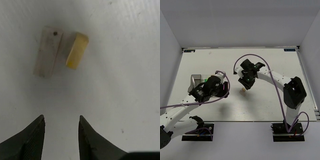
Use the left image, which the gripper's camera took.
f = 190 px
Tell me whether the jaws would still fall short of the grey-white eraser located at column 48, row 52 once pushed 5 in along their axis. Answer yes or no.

no

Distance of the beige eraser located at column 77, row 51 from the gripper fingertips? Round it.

approximately 0.07 m

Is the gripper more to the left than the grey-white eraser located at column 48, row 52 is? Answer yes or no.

no

